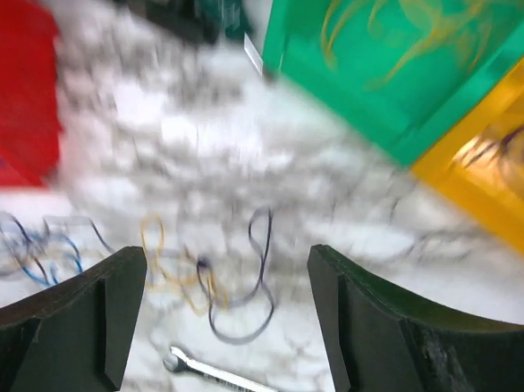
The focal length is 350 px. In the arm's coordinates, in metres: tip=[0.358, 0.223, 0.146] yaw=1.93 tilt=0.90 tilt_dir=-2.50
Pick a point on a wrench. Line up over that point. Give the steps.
Wrench: at (177, 361)
Going straight down, the gripper lands at: (288, 229)
Offset right in the image ≈ -0.101 m
Offset up in the image ≈ -0.119 m
Image right, in the arm's axes = (cos(yaw), sin(yaw)) = (cos(1.93), sin(1.93)) = (-0.352, 0.936)
Image up, in the arm's axes = (-sin(yaw), cos(yaw)) = (-0.936, -0.352)
Move = offset right · image right + offset up · image up = -0.101 · (-0.352, 0.936) + (-0.119) · (-0.936, -0.352) = (0.147, -0.053) m
Target = tip + move = (0.358, 0.223) + (0.147, -0.053) = (0.505, 0.170) m
Distance to move = √(0.147² + (-0.053)²) = 0.156 m
Lined up before moving (within 0.02 m)? 0.156 ≥ 0.02, so no
